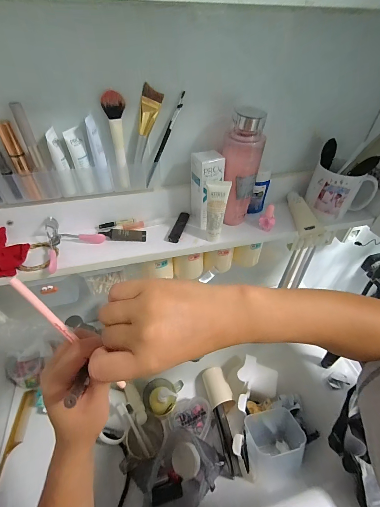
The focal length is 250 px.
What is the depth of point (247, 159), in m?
0.381
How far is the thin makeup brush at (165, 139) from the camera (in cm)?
39.2
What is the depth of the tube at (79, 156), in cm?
36.7
